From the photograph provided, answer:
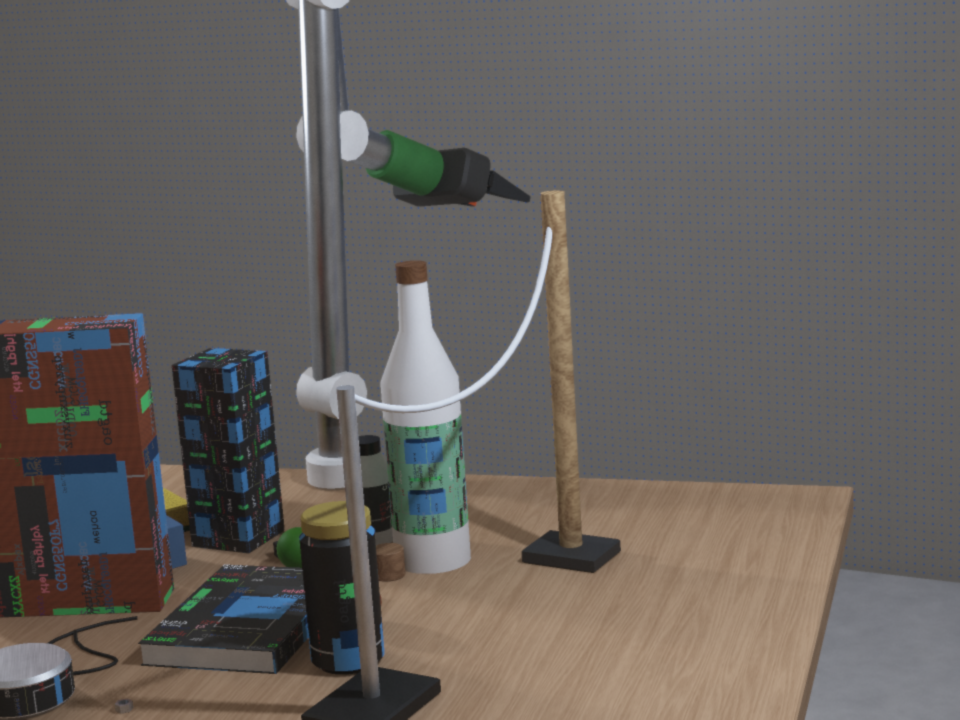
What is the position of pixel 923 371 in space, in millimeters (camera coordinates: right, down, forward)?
(961, 25, 3731)

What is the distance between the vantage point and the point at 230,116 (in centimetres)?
439.1

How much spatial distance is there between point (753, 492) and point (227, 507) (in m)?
0.559

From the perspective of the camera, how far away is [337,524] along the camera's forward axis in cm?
143.0

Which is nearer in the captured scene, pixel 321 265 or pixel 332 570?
pixel 332 570

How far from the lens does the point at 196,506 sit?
5.835ft

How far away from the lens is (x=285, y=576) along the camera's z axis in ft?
5.373

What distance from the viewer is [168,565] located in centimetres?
166.4

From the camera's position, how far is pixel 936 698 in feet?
10.761

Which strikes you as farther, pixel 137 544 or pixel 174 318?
pixel 174 318

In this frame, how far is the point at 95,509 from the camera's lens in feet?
5.268

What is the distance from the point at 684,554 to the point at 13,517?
0.643 meters

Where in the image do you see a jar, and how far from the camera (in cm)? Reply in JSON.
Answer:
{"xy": [335, 588], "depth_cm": 144.1}

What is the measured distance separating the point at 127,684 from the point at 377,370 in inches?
114.87

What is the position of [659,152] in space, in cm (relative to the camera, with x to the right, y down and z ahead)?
(40.5, -46.8, 388.3)

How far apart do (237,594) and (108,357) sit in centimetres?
25.0

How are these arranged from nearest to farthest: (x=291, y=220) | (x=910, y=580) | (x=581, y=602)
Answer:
1. (x=581, y=602)
2. (x=910, y=580)
3. (x=291, y=220)

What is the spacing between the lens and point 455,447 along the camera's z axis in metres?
1.664
